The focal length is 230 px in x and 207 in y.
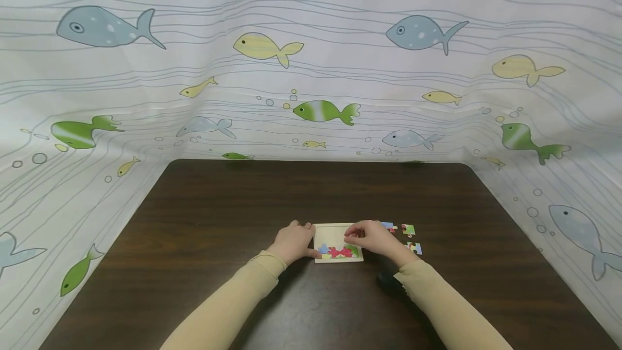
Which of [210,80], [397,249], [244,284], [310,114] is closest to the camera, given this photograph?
[244,284]

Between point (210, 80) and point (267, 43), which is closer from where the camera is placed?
point (267, 43)

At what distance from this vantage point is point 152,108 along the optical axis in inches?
19.91

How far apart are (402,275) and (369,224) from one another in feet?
0.398

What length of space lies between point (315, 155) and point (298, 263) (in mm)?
364

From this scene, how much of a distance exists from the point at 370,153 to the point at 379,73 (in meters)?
0.267

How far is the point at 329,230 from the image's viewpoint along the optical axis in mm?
565

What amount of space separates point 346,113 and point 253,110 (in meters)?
0.244

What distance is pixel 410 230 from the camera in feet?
1.883

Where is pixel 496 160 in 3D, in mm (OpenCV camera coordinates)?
(544, -48, 677)

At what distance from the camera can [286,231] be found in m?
0.464

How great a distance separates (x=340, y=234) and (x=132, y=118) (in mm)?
565

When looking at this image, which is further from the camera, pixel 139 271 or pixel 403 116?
pixel 403 116

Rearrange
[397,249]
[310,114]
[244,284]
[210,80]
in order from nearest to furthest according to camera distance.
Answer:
[244,284]
[397,249]
[210,80]
[310,114]

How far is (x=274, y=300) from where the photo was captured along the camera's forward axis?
0.449m

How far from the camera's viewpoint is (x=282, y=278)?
1.572 ft

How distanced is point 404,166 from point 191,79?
69.9 cm

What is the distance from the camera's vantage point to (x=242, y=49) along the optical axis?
0.479m

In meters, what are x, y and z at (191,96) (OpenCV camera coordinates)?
(-0.283, -0.199, 0.514)

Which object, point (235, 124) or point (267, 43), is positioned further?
point (235, 124)

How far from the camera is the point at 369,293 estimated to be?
455mm

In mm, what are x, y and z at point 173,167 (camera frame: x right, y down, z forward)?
(-448, -27, 713)

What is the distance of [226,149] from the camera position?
705mm
